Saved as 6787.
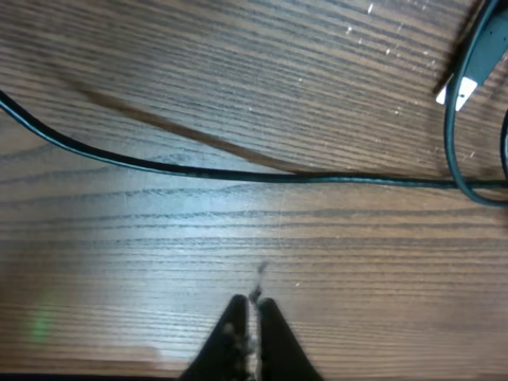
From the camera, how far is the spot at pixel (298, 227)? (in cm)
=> 19.6 cm
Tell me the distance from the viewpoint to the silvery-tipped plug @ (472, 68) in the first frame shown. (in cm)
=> 14.4 cm
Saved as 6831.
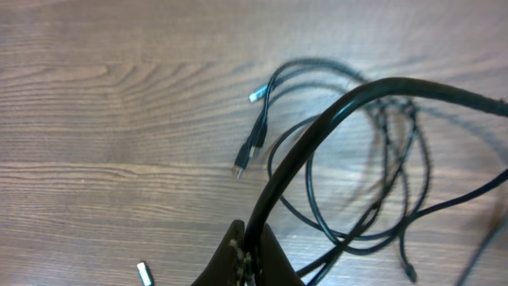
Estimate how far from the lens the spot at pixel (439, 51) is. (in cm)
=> 27.9 cm
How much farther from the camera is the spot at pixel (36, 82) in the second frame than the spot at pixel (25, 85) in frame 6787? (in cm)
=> 19.2 cm
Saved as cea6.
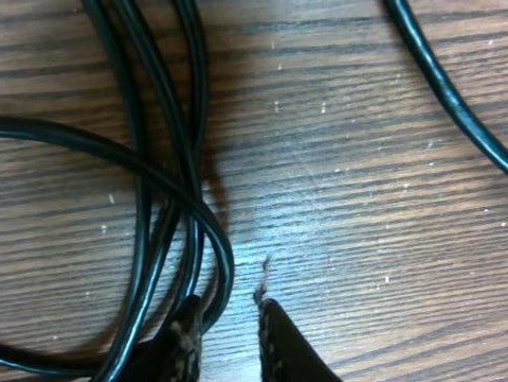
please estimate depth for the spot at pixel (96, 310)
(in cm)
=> 11.5 cm
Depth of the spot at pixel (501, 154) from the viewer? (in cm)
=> 9.7 cm
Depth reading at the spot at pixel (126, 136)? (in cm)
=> 9.0 cm
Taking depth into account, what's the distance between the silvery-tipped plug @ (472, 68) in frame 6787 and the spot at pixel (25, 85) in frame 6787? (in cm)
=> 18.4 cm
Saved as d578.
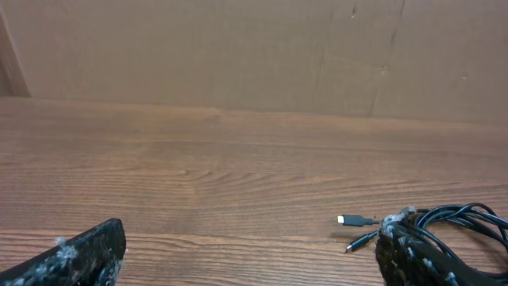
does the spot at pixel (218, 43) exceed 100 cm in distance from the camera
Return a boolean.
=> False
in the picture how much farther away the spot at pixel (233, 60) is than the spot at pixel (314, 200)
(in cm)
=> 20.2 cm
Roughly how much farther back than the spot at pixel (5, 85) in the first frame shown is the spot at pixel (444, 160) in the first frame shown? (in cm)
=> 4.3 cm
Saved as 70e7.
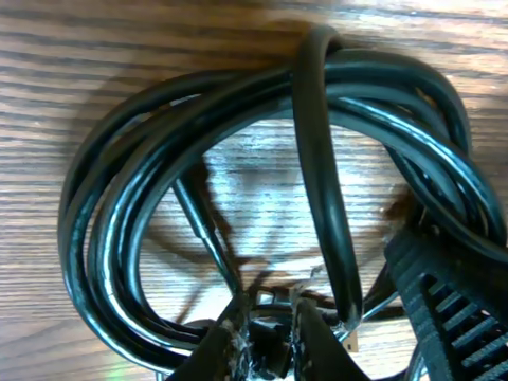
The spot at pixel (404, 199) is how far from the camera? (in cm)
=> 11.1 cm
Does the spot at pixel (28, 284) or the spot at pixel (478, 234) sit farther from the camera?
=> The spot at pixel (28, 284)
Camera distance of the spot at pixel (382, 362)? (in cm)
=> 20.3 cm
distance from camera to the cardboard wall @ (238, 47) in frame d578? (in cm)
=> 55.0 cm
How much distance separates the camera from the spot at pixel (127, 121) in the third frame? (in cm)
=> 8.7 cm
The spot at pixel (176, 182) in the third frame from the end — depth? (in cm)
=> 9.3 cm
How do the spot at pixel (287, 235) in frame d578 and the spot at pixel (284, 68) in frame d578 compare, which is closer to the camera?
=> The spot at pixel (287, 235) in frame d578
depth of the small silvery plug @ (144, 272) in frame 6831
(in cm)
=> 31.9 cm
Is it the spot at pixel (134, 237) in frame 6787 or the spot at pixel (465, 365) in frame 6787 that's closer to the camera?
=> The spot at pixel (134, 237) in frame 6787
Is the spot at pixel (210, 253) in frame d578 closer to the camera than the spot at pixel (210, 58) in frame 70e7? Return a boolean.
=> False
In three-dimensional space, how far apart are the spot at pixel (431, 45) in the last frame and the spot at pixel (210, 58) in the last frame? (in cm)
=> 5.2 cm
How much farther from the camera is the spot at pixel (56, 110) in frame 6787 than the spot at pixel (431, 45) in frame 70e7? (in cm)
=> 6.6 cm
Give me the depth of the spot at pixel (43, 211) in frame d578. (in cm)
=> 31.2 cm
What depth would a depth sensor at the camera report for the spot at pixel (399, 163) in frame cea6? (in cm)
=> 10.6 cm
